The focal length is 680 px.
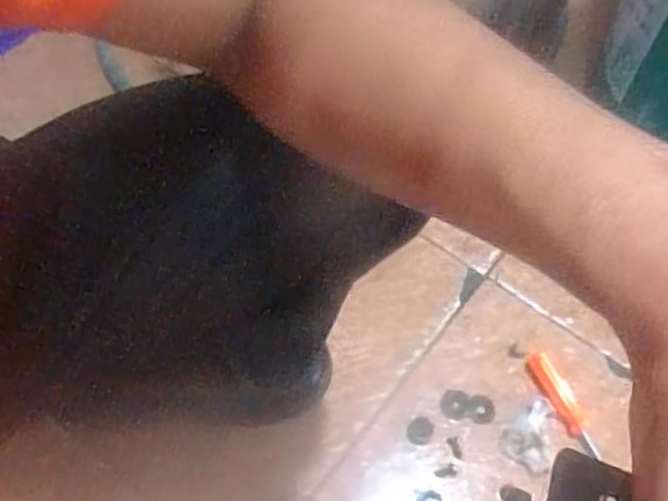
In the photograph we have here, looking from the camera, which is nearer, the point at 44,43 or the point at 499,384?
the point at 499,384

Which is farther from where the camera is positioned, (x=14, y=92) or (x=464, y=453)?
(x=14, y=92)

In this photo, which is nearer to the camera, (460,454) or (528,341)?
(460,454)

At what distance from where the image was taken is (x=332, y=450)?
0.653 meters

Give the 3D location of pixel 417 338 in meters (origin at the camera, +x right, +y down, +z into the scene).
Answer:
(0.089, 0.093, 0.715)

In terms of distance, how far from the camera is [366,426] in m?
0.665

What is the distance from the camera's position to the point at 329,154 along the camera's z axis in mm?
288

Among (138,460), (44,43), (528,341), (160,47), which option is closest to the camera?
(160,47)

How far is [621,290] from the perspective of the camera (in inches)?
7.10

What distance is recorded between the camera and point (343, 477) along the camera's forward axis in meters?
0.640

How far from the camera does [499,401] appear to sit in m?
0.678

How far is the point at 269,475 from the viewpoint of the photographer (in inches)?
25.28

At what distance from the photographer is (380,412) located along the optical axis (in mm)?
673

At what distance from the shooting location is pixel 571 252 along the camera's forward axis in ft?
0.629

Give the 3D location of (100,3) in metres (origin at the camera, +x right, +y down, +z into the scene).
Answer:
(-0.084, -0.089, 0.245)

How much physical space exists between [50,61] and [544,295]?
695 millimetres

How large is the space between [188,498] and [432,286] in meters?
0.329

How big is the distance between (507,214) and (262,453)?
0.499 metres

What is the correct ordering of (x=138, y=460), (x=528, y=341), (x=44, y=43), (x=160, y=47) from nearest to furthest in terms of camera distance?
(x=160, y=47) < (x=138, y=460) < (x=528, y=341) < (x=44, y=43)

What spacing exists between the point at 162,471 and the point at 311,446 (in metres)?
0.141

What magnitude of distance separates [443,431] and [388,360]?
89 millimetres

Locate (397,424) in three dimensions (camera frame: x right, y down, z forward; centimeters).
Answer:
(6.2, 17.1, 66.6)

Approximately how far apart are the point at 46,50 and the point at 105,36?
73.1cm
